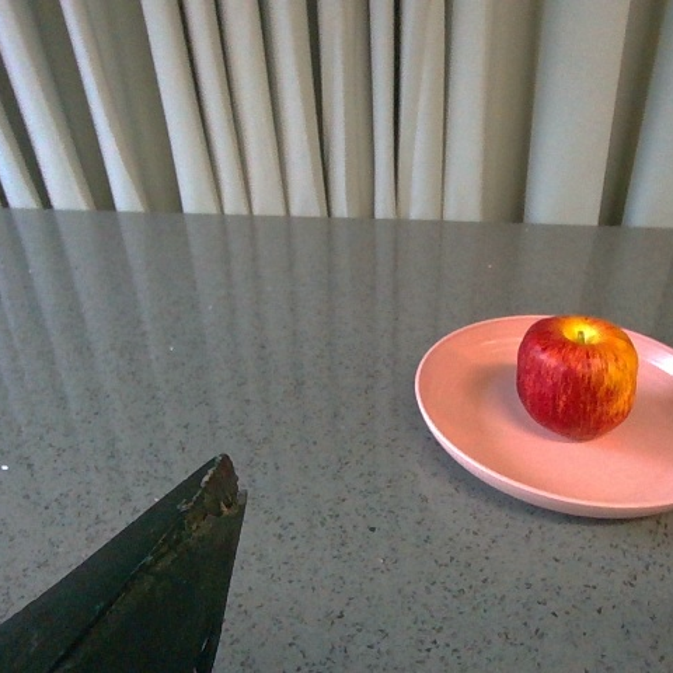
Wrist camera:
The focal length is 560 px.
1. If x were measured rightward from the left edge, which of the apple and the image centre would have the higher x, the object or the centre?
The object.
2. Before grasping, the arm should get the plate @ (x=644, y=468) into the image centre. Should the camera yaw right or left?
Right.
